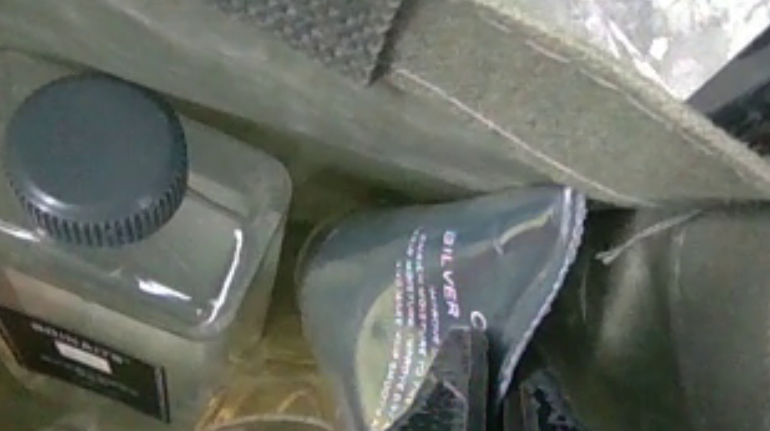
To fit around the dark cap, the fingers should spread 3.5 cm.
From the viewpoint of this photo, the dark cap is 19.7 cm away.
